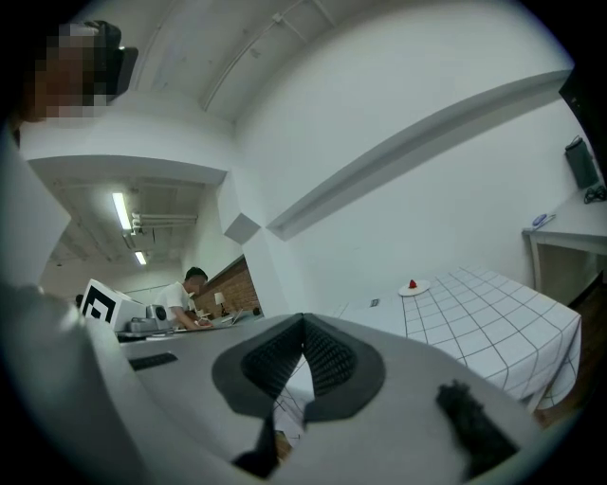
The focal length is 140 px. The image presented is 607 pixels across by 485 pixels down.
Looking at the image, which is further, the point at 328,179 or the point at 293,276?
the point at 293,276

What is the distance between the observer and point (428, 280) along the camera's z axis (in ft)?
1.786

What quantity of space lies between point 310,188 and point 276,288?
26.34 inches

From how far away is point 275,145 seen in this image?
0.838 m

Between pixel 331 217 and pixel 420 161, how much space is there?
1.833 ft

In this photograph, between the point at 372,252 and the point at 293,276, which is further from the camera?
the point at 293,276

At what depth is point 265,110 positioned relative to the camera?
86.5cm

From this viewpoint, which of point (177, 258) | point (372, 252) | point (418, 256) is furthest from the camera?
point (177, 258)

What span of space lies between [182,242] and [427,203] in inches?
157.84

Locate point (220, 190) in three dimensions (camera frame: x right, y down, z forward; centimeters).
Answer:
(-67.2, -39.2, 102.3)

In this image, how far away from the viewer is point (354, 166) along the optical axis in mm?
625

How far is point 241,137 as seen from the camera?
1063 mm

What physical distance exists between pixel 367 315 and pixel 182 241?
12.157ft

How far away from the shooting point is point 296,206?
83.8 cm

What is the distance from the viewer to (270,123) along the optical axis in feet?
2.767

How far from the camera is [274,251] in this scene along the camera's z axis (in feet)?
3.140

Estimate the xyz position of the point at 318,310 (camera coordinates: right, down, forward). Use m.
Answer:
(0.101, 0.510, 0.964)
